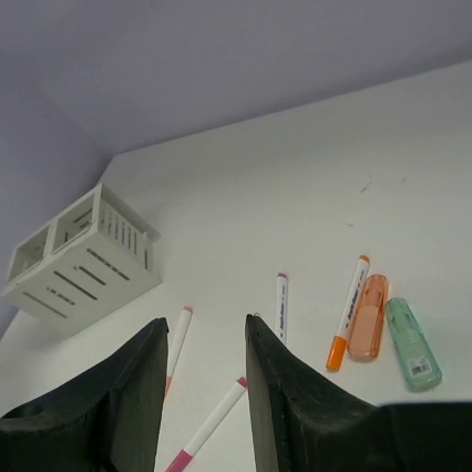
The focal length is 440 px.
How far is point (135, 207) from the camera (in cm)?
79.8
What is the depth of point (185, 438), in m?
0.45
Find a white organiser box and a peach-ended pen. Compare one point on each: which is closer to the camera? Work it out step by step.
White organiser box: pixel (84, 265), depth ≈ 58.8 cm
Peach-ended pen: pixel (346, 321), depth ≈ 41.0 cm
Depths: 41.0 < 58.8
Closer: peach-ended pen
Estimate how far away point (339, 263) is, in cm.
46.1
